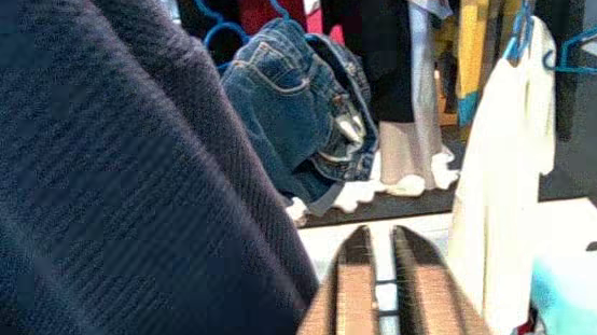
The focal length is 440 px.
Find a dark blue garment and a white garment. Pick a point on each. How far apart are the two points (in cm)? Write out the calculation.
Dark blue garment: at (300, 96), depth ≈ 53.9 cm
White garment: at (511, 148), depth ≈ 63.7 cm
Difference in the image plane ≈ 30.5 cm
Depth difference = 63.7 - 53.9 = 9.8 cm
Total distance = √(difference in the image plane² + depth difference²) = √(30.5² + 9.8²) = 32.0 cm
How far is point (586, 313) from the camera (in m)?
0.86
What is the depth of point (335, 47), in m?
0.65
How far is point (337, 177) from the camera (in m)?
0.63
